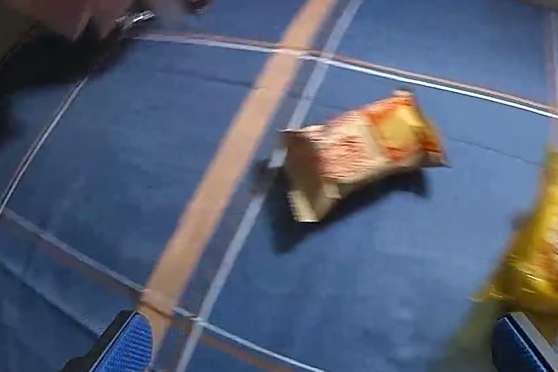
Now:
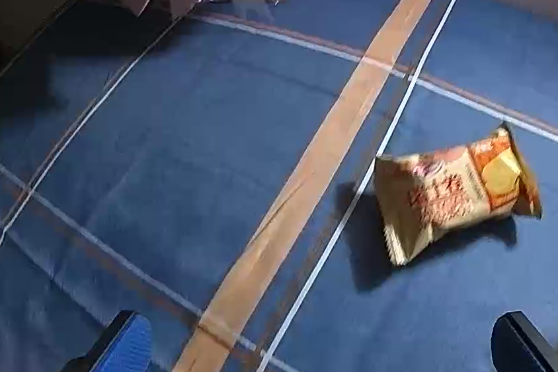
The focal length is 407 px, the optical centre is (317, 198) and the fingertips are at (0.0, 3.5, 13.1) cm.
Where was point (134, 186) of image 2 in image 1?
[84, 190]
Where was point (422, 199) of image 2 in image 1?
[320, 160]
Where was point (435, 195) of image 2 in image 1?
[334, 156]
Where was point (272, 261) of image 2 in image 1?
[198, 237]
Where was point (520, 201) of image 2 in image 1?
[426, 153]
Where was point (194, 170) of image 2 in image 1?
[132, 169]
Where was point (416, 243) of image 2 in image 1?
[318, 201]
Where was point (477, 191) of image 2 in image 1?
[375, 147]
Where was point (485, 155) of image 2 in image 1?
[380, 114]
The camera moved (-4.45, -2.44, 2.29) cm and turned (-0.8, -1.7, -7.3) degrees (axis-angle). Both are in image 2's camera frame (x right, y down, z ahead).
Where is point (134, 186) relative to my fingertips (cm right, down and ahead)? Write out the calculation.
Same point in image 1: (84, 190)
Lens distortion: too large to triangulate
Depth by eye ≈ 26.5 cm
Right of the camera ≈ -12.9 cm
Down from the camera ≈ -0.8 cm
From the fingertips = (right, down, depth) − fingertips = (-12.9, -0.8, 26.5) − (0.0, 3.5, 13.1) = (-12.9, -4.3, 13.4) cm
Between the fingers? no
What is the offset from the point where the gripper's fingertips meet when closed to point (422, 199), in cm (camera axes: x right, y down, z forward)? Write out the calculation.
Same point in image 1: (320, 160)
Lens distortion: small
Without the rotation = (320, 160) rotated by (0.8, 1.7, 7.3) degrees = (337, 156)
Parallax in x = 337 − 422 = -85 px
Pixels from centre = 337 − 317 = 20 px
Depth = (focal length × move right − pixels from centre × move ahead) ÷ parallax = (407 × (-4.45) − 20 × 2.29) ÷ (-85) = (-1811.15 − 45.8) ÷ (-85) = -1856.95 ÷ (-85) = 21.8 cm
Right of the camera = (x − centre x) × depth ÷ focal length = (422 − 317) × 21.8 ÷ 407 = 5.6 cm
Down from the camera = (y − centre y) × depth ÷ focal length = (199 − 198) × 21.8 ÷ 407 = 0.1 cm
From the fingertips = (right, down, depth) − fingertips = (5.6, 0.1, 21.8) − (0.0, 3.5, 13.1) = (5.6, -3.4, 8.7) cm
Between the fingers? no
